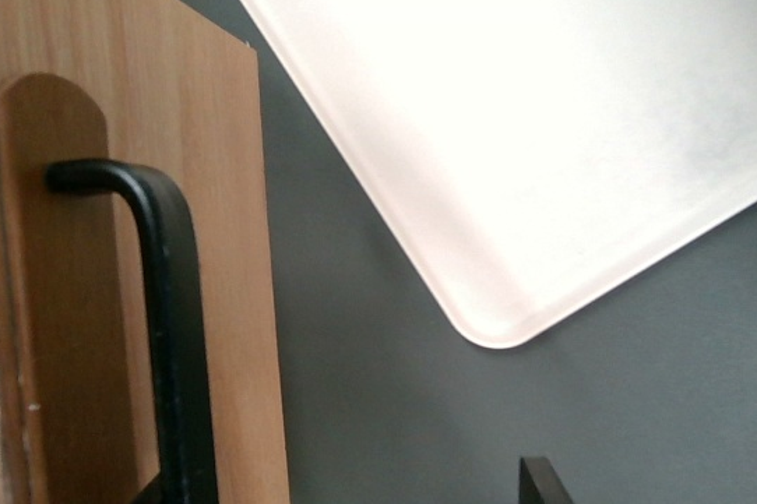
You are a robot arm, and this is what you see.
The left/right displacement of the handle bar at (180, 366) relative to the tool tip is 3.7 centimeters left.
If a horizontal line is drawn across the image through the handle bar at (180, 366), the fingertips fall below it.
